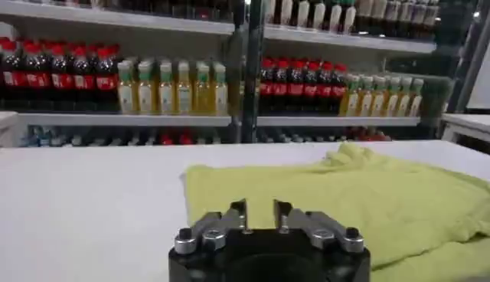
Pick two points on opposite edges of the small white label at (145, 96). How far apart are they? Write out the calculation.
Actual span ~ 10.3 cm
Edge pixels: (145, 86), (145, 113)
Apparent span = 113 - 86 = 27 px
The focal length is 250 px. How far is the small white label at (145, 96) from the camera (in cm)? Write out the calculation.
Distance = focal length * actual span / apparent span = 250 * 10.3 / 27 = 95.4 cm
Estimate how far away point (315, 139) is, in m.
1.340
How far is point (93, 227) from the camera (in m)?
0.279
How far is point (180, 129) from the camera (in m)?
1.177
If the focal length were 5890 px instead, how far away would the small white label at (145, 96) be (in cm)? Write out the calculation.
Distance = focal length * actual span / apparent span = 5890 * 10.3 / 27 = 2246.9 cm
